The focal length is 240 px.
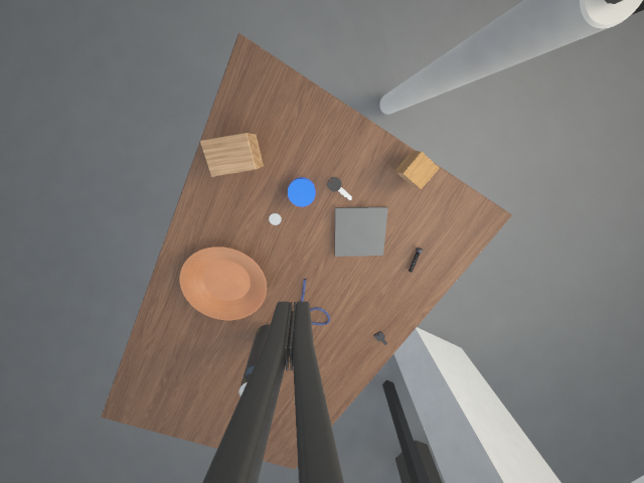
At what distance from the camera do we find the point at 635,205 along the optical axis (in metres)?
1.437

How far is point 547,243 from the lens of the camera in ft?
4.934

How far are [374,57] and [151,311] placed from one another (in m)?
1.304

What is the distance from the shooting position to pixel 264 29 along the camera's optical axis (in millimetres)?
1058

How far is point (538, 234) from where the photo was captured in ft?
4.859

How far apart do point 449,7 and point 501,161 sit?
0.763m

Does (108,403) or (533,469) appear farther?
(533,469)

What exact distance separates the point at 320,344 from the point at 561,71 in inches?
66.23

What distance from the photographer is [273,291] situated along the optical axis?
1.524 feet

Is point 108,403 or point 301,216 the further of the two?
point 108,403

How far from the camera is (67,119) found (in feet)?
3.779

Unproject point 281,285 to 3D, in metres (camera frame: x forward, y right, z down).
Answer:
(0.460, -0.077, 0.083)

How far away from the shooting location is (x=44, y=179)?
1247 millimetres

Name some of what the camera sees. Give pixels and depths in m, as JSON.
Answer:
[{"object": "plate", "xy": [222, 283], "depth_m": 0.449}, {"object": "tile", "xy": [360, 230], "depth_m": 0.417}, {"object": "cube", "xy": [417, 169], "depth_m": 0.354}, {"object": "cylinder", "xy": [301, 191], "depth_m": 0.377}, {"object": "key", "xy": [337, 186], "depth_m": 0.392}, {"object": "coin", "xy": [275, 218], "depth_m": 0.410}]

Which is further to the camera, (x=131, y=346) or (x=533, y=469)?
(x=533, y=469)

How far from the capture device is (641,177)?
137.5 cm

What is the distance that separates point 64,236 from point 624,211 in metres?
3.257

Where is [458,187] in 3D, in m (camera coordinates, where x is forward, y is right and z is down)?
(0.405, 0.228, -0.090)
